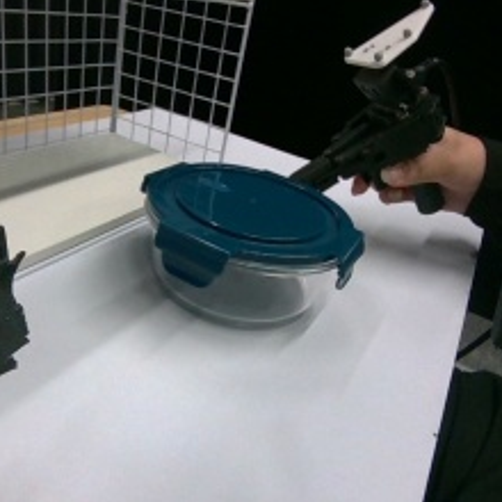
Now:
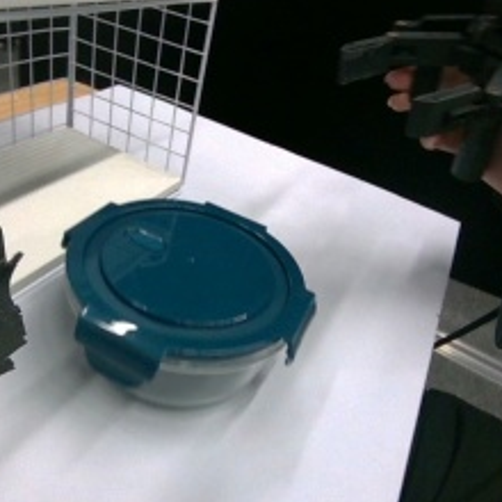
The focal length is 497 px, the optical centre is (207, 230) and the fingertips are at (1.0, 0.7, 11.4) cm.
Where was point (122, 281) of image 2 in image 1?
[195, 208]
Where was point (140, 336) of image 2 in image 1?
[212, 239]
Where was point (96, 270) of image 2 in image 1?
[173, 200]
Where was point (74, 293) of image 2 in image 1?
[154, 213]
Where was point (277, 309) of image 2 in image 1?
[329, 237]
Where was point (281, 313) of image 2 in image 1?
[333, 240]
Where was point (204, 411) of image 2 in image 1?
[262, 333]
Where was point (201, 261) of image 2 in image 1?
[261, 202]
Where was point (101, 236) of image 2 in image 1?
[171, 181]
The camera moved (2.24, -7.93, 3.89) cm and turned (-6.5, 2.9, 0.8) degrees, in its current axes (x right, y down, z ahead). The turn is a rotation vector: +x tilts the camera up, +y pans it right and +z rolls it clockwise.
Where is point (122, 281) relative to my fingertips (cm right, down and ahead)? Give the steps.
Match in image 1: (195, 208)
Lens distortion: small
Without the rotation = (195, 208) rotated by (6.5, -2.9, -0.8) degrees = (169, 151)
Disparity in y = 151 − 281 = -130 px
Pixels from centre = 151 − 230 = -79 px
Depth = (focal length × move down − pixels from centre × move ahead) ÷ disparity = (497 × (-7.93) − (-79) × 3.89) ÷ (-130) = (-3941.21 − (-307.31)) ÷ (-130) = -3633.9 ÷ (-130) = 28.0 cm
Right of the camera = (x − centre x) × depth ÷ focal length = (122 − 207) × 28.0 ÷ 497 = -4.8 cm
Down from the camera = (y − centre y) × depth ÷ focal length = (281 − 230) × 28.0 ÷ 497 = 2.9 cm
Offset = (right, down, depth) − fingertips = (-4.8, 2.9, 28.0) − (1.0, 0.7, 11.4) = (-5.8, 2.2, 16.6) cm
Would closing now pinch that exact spot? no
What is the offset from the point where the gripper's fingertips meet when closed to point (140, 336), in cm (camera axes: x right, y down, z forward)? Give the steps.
Match in image 1: (212, 239)
Lens distortion: small
Without the rotation = (212, 239) rotated by (6.5, -2.9, -0.8) degrees = (187, 183)
Disparity in y = 183 − 336 = -153 px
Pixels from centre = 183 − 230 = -47 px
Depth = (focal length × move down − pixels from centre × move ahead) ÷ disparity = (497 × (-7.93) − (-47) × 3.89) ÷ (-153) = (-3941.21 − (-182.83)) ÷ (-153) = -3758.38 ÷ (-153) = 24.6 cm
Right of the camera = (x − centre x) × depth ÷ focal length = (140 − 207) × 24.6 ÷ 497 = -3.3 cm
Down from the camera = (y − centre y) × depth ÷ focal length = (336 − 230) × 24.6 ÷ 497 = 5.2 cm
Offset = (right, down, depth) − fingertips = (-3.3, 5.2, 24.6) − (1.0, 0.7, 11.4) = (-4.3, 4.5, 13.2) cm
Would closing now pinch that exact spot? no
